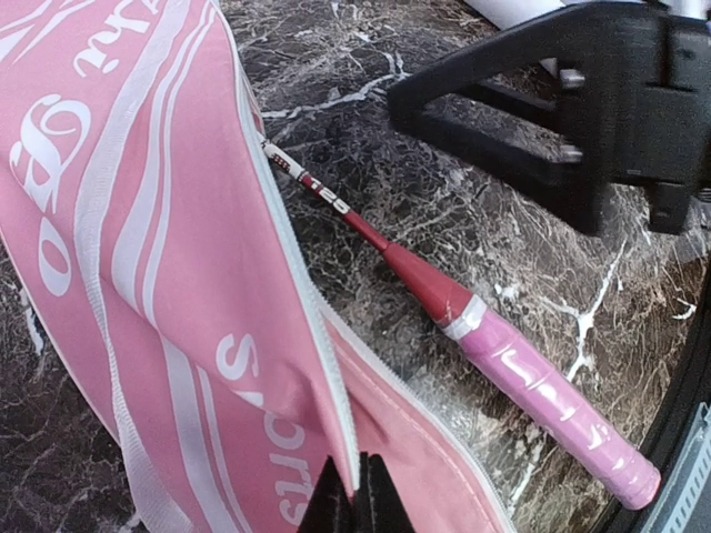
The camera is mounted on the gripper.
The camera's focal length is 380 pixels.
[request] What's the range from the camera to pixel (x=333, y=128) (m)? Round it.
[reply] 0.22
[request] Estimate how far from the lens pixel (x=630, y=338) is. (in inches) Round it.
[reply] 9
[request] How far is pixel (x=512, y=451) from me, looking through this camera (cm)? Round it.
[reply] 18
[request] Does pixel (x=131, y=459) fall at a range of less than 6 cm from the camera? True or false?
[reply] False.
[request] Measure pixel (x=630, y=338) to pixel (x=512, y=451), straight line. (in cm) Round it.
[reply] 14
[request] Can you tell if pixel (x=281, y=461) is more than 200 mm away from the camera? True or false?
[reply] False.
